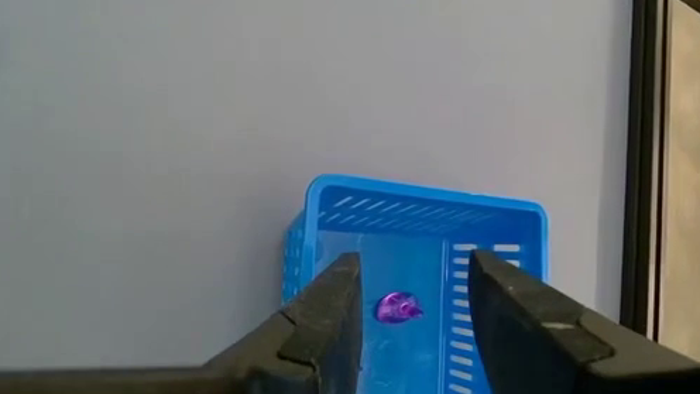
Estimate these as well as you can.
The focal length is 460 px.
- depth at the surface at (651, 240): 30.0 centimetres
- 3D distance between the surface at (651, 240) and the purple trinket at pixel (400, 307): 20.2 centimetres
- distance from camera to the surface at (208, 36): 19.5 centimetres
